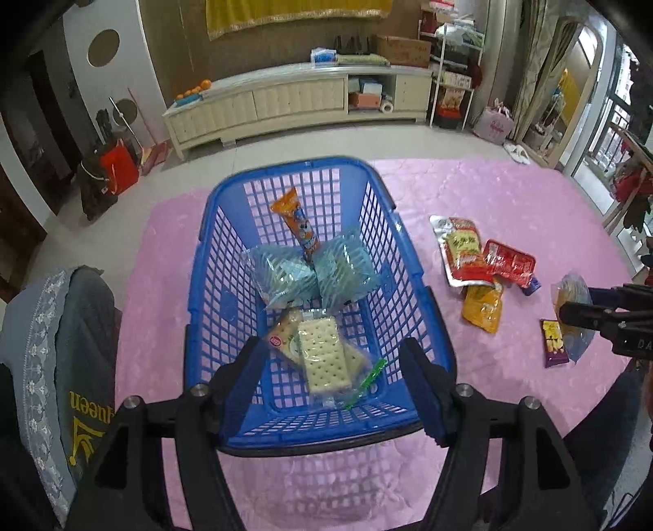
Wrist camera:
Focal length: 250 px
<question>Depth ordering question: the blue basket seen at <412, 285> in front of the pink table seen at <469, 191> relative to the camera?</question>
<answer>yes</answer>
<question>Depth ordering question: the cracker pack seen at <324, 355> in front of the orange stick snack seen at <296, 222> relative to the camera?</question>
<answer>yes</answer>
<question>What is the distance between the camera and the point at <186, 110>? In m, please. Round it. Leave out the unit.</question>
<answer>1.05</answer>
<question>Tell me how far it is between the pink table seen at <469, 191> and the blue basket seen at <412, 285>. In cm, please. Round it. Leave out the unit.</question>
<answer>36</answer>
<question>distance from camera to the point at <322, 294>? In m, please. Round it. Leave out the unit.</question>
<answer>0.27</answer>
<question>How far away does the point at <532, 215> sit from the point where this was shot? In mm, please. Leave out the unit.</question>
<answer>386</answer>
